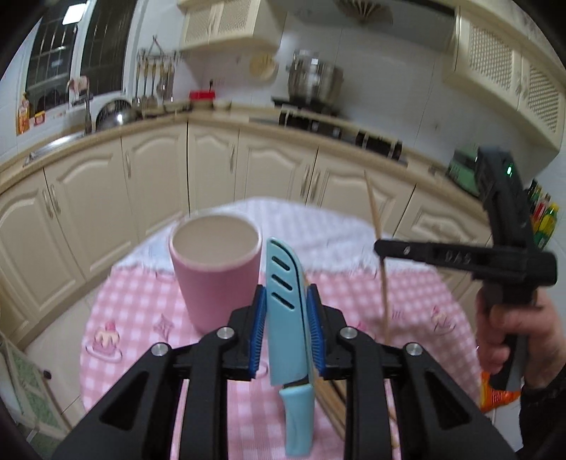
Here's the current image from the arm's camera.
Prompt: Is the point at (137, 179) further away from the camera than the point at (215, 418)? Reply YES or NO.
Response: YES

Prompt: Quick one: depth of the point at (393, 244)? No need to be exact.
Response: 189 mm

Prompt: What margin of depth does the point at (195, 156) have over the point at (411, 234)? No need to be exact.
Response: 369 mm

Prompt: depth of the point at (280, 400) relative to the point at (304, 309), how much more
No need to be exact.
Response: 55 mm

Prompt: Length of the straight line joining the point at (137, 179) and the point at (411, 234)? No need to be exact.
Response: 1341 mm

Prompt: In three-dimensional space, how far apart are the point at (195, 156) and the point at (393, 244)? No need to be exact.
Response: 1244 mm

